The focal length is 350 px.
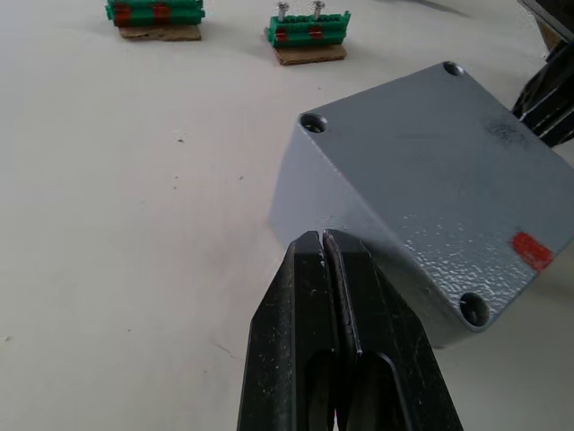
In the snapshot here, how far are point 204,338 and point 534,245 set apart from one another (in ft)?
0.330

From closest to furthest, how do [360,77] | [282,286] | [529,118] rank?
[282,286], [529,118], [360,77]

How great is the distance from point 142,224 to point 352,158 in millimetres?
82

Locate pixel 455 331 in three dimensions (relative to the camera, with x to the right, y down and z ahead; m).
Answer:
(0.039, 0.027, 0.082)

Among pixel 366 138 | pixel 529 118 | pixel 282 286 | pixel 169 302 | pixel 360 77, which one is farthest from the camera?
pixel 360 77

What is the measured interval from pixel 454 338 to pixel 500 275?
1.9cm

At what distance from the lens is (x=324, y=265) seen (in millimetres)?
83

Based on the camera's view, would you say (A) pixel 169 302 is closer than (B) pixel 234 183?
Yes

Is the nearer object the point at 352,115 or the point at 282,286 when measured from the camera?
the point at 282,286

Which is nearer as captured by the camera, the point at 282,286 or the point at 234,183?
the point at 282,286

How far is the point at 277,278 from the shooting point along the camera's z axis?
0.263ft

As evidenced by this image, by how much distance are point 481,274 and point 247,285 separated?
0.075 meters

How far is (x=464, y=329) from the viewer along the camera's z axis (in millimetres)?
80

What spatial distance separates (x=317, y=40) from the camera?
0.648 ft

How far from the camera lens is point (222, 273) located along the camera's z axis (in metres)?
0.127

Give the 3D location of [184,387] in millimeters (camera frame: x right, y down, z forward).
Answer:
(-32, 53, 107)

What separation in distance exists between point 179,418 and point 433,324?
0.077 metres

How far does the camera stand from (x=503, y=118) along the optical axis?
0.118 meters

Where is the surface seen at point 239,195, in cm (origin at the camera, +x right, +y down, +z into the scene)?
(-2.0, -0.8, 14.5)

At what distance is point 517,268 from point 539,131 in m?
0.084

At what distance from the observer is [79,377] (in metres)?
0.103

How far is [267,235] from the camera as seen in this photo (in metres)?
0.138

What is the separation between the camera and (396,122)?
105 mm
